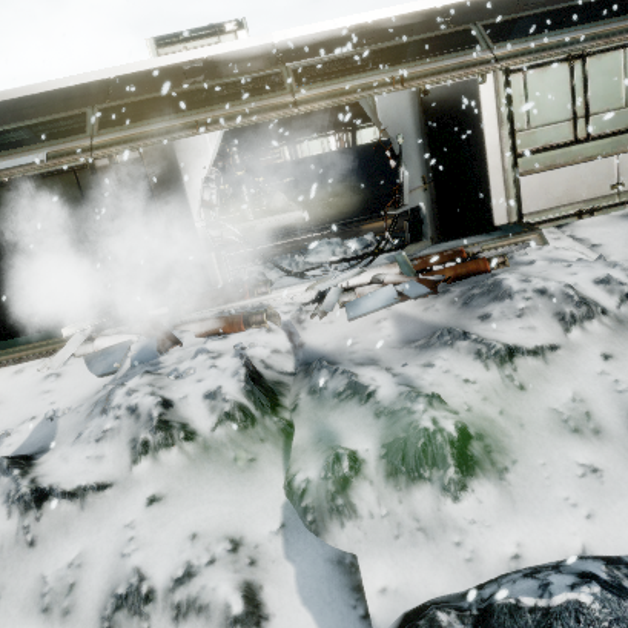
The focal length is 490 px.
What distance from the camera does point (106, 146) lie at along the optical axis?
8.10m

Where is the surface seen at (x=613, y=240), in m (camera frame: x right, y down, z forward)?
(4.93, -1.25, 8.11)

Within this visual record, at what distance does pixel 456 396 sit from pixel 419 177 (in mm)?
4424

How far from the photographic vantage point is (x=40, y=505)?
15.6 ft

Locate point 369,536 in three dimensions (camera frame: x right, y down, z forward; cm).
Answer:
(47, 190, 452)

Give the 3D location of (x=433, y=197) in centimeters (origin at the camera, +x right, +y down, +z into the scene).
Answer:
(212, -211, 860)

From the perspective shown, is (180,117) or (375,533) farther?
(180,117)

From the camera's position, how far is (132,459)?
16.6 ft

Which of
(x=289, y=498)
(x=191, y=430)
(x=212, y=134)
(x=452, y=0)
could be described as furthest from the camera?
(x=452, y=0)

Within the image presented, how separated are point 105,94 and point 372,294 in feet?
22.9

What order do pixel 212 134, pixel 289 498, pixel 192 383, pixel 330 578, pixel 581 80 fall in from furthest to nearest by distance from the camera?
pixel 581 80 > pixel 212 134 > pixel 192 383 > pixel 289 498 > pixel 330 578

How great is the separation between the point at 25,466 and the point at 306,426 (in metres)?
2.86

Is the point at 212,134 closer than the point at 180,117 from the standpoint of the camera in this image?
Yes

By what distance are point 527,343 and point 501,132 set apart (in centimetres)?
464

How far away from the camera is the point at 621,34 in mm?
8242

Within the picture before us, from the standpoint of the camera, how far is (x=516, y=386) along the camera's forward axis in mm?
5255

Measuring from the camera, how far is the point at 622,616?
10.7ft

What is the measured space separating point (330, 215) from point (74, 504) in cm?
1142

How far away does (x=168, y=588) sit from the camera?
13.6 ft

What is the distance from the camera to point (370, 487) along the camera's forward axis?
470cm

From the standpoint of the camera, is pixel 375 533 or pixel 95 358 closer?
pixel 375 533

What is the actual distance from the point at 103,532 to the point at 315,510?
1.92 meters

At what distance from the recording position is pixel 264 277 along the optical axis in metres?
8.60
